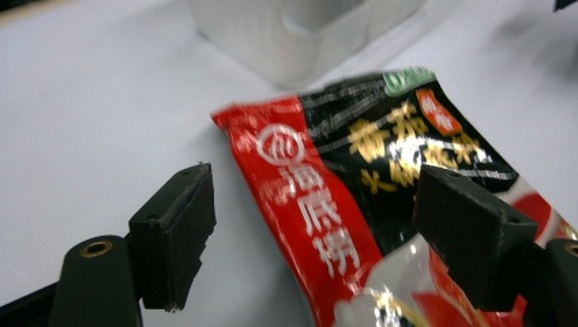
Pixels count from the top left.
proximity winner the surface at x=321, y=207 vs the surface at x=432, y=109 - the surface at x=321, y=207
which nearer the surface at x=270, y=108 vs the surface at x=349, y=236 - the surface at x=349, y=236
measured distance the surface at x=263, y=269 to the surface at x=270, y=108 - 9 cm
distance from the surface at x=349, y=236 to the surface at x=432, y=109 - 10 cm
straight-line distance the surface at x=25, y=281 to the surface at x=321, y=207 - 15 cm
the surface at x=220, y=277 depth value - 15 cm
